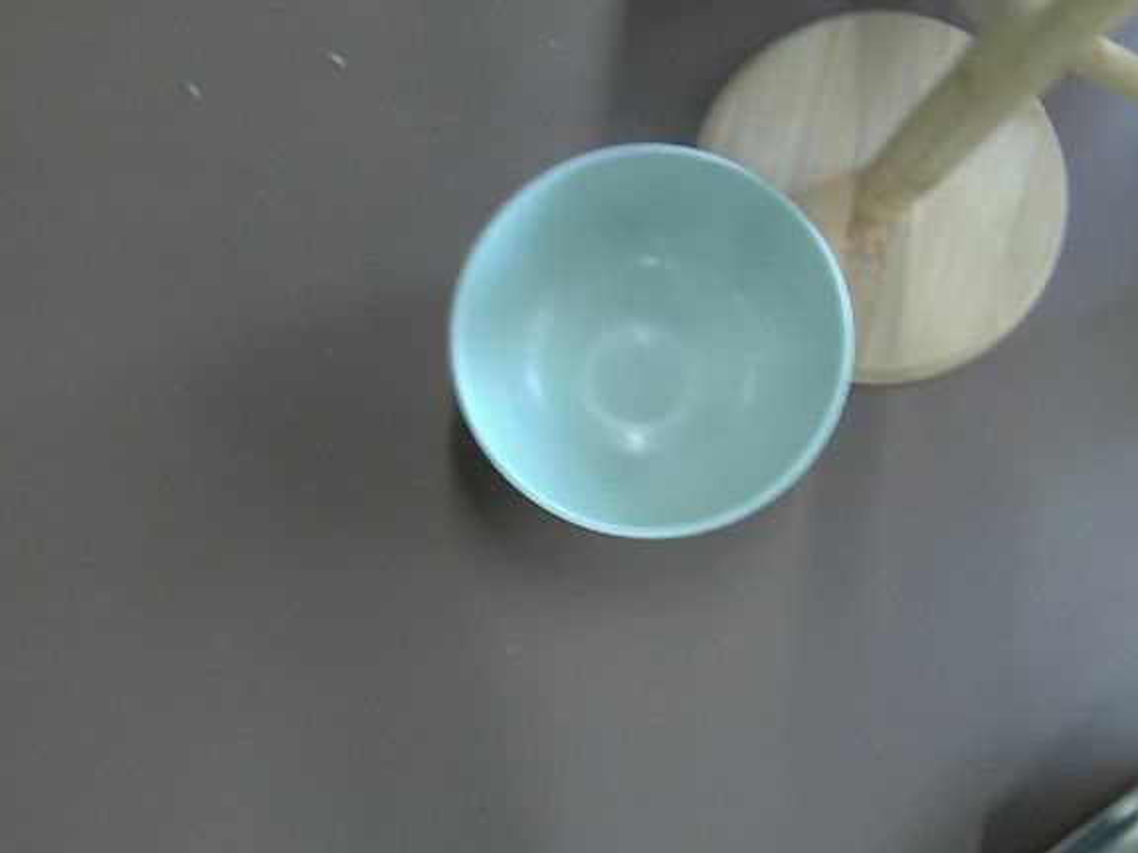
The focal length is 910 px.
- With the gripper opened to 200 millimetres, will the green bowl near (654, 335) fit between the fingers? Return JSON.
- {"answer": true}
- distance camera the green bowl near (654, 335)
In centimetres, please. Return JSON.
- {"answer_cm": 35.3}
